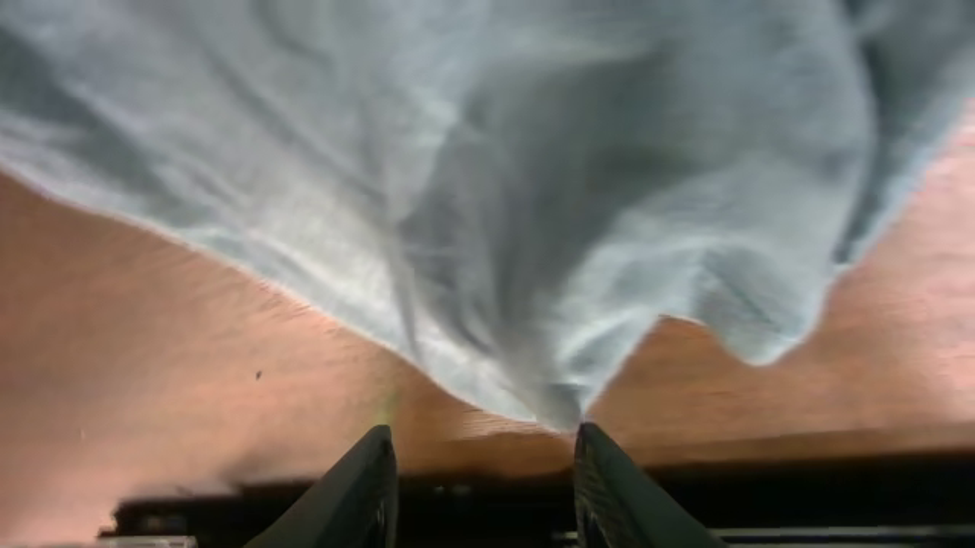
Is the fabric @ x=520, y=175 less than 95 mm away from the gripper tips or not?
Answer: yep
